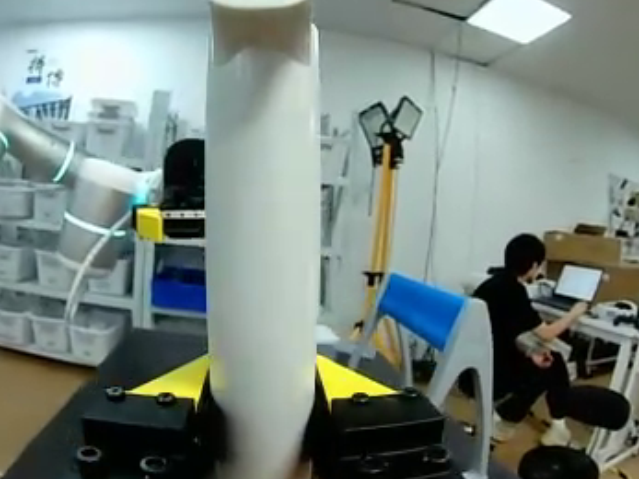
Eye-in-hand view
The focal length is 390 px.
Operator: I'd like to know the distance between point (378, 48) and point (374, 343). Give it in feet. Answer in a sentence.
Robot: It comes to 7.3 ft.
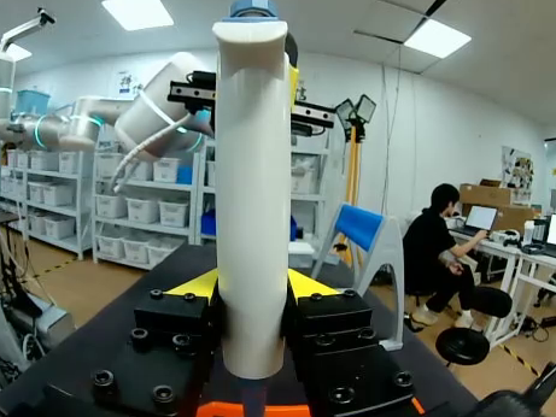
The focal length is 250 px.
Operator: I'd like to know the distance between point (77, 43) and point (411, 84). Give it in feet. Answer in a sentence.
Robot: It comes to 14.6 ft.
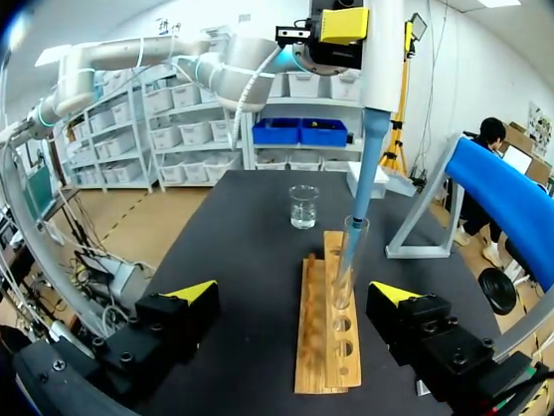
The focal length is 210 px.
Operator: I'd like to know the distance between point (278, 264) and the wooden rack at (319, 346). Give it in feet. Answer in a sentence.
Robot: It comes to 0.6 ft.
